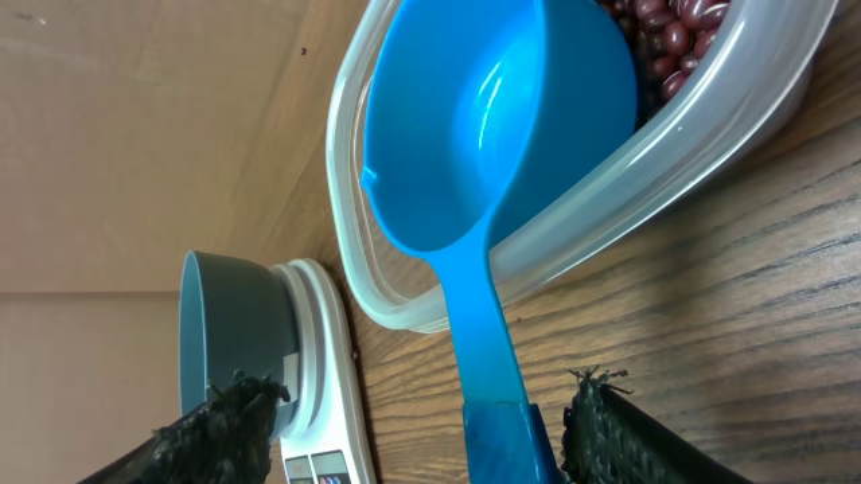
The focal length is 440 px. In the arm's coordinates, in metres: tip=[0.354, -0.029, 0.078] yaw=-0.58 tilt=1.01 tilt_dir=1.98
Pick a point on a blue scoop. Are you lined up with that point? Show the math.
Blue scoop: pixel (503, 98)
Where the gripper would land, going straight down: (462, 391)
Offset right in the picture ≈ -0.028 m, ignoring height (the point only appears right of the landing spot because of the viewpoint)
Offset up in the picture ≈ 0.090 m
Picture right, in the arm's axes = (cos(yaw), sin(yaw)) = (cos(-0.58), sin(-0.58)) = (0.836, -0.548)
Picture up, in the arm's axes = (-sin(yaw), cos(yaw)) = (0.548, 0.836)
Move = offset right × picture right + offset up × picture up = -0.028 × (0.836, -0.548) + 0.090 × (0.548, 0.836) = (0.026, 0.091) m
Target = tip + move = (0.354, -0.029) + (0.026, 0.091) = (0.380, 0.062) m
Distance to move = √(0.026² + 0.091²) = 0.095 m
Lined up (within 0.02 m)? 0.095 ≥ 0.02, so no
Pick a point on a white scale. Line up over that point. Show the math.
White scale: pixel (324, 437)
Where the gripper would land, going straight down: (462, 391)
Offset right in the picture ≈ -0.227 m
Offset up in the picture ≈ -0.096 m
Picture right, in the arm's axes = (cos(yaw), sin(yaw)) = (cos(-0.58), sin(-0.58)) = (0.836, -0.548)
Picture up, in the arm's axes = (-sin(yaw), cos(yaw)) = (0.548, 0.836)
Move = offset right × picture right + offset up × picture up = -0.227 × (0.836, -0.548) + (-0.096) × (0.548, 0.836) = (-0.242, 0.044) m
Target = tip + move = (0.354, -0.029) + (-0.242, 0.044) = (0.112, 0.015) m
Distance to move = √((-0.242)² + 0.044²) = 0.246 m
Lined up before moving (within 0.02 m)? 0.246 ≥ 0.02, so no
